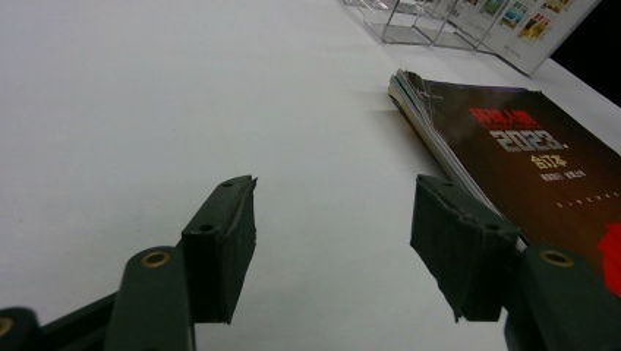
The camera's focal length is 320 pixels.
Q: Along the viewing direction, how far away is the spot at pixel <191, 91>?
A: 217 millimetres
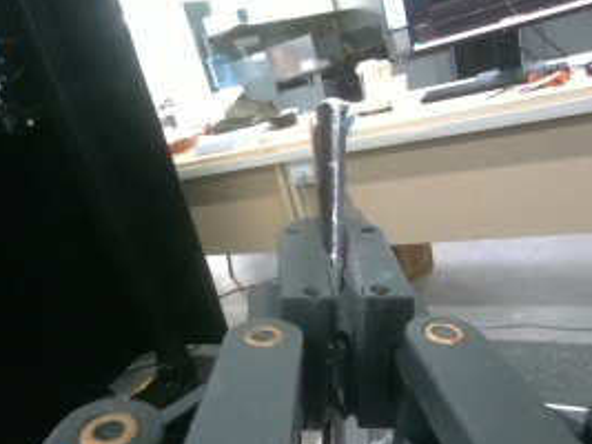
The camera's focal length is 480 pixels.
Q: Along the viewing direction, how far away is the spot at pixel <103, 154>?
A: 1454 millimetres
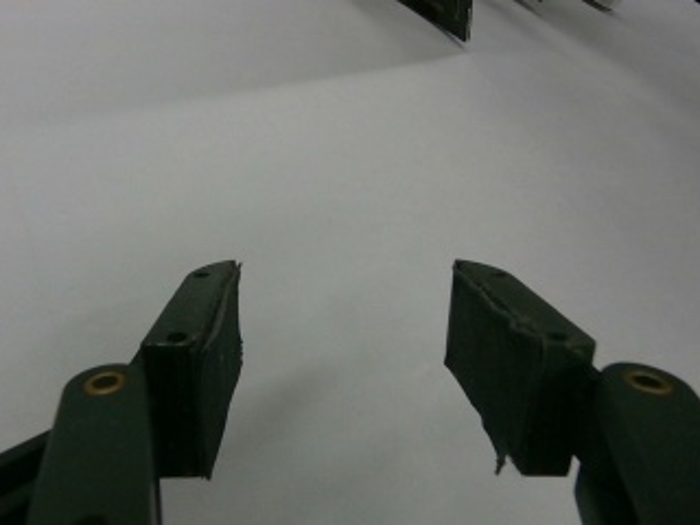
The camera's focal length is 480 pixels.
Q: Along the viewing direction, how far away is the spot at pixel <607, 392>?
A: 67 millimetres
